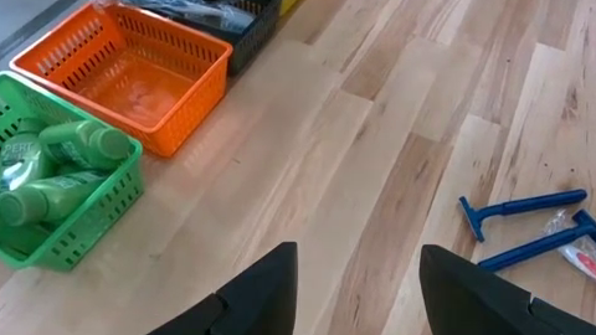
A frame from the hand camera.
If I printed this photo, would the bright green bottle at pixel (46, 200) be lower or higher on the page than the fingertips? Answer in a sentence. In the photo, the bright green bottle at pixel (46, 200) appears higher than the fingertips.
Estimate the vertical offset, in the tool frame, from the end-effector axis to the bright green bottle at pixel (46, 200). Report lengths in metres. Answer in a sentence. The gripper's vertical error to the bright green bottle at pixel (46, 200), expressed in its own frame, is 0.033 metres down.
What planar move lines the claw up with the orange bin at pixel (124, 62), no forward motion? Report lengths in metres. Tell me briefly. 0.216 metres left and 0.047 metres up.
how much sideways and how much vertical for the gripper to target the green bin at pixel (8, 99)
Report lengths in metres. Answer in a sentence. Go 0.275 metres left and 0.020 metres up.
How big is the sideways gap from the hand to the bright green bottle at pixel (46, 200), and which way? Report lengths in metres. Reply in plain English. 0.189 metres left to line up with the bright green bottle at pixel (46, 200).
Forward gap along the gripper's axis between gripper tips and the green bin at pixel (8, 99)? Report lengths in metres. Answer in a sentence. It's 0.243 metres.
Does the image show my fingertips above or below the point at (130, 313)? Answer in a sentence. The fingertips appear above the point at (130, 313) in the image.
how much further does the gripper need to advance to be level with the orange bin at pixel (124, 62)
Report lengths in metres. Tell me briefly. Approx. 0.335 metres.
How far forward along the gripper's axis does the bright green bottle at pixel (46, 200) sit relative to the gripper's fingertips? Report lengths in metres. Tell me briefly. 0.143 metres from the fingertips.
